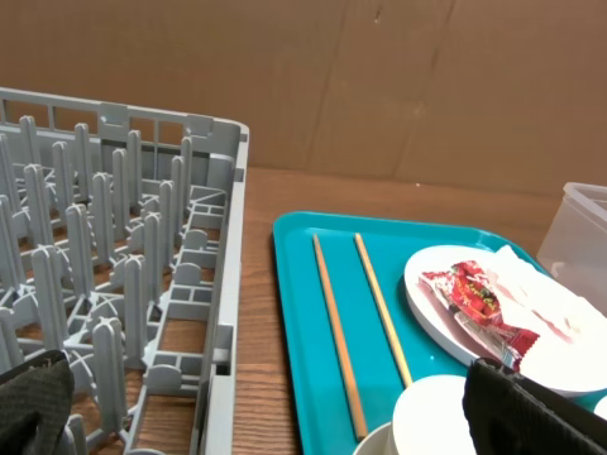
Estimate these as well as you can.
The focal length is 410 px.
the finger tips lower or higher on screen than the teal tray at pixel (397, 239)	Lower.
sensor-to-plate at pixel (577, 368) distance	13.2 inches.
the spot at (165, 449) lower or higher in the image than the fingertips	Lower.
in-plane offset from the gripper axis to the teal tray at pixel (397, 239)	Right 5.9 inches / down 6.1 inches.
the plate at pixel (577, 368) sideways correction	Right 10.0 inches.
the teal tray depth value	19.2 inches.
